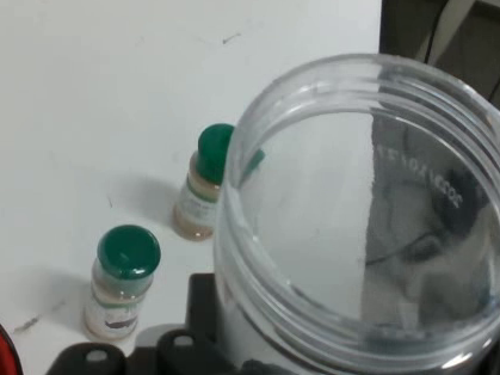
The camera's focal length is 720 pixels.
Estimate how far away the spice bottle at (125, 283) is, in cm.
42.2
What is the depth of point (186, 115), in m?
0.604
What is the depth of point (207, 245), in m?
0.547
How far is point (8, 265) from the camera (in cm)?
50.5
